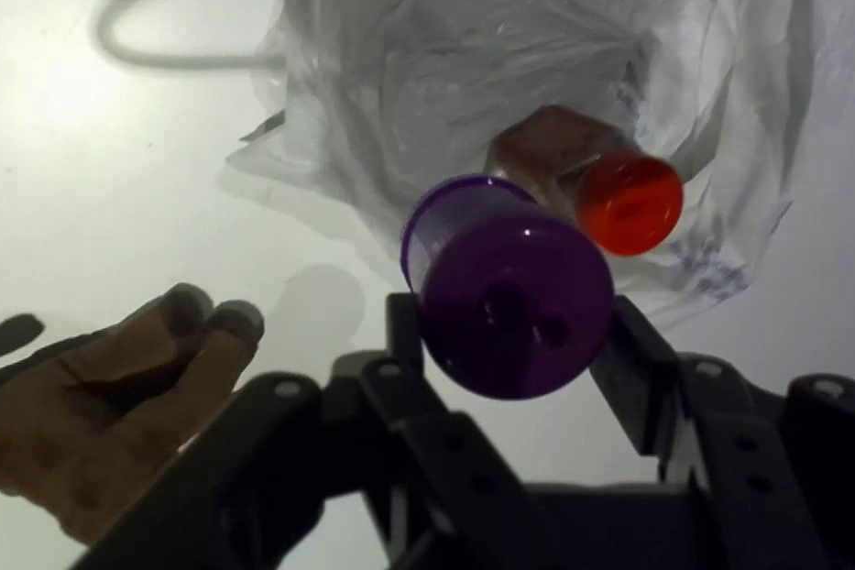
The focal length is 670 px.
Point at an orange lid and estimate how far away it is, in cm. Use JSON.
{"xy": [630, 192], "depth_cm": 27.5}
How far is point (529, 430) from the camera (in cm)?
45.8
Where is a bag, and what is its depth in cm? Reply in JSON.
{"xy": [654, 18], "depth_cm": 35.8}
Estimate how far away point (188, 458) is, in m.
0.10
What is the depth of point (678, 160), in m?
0.39
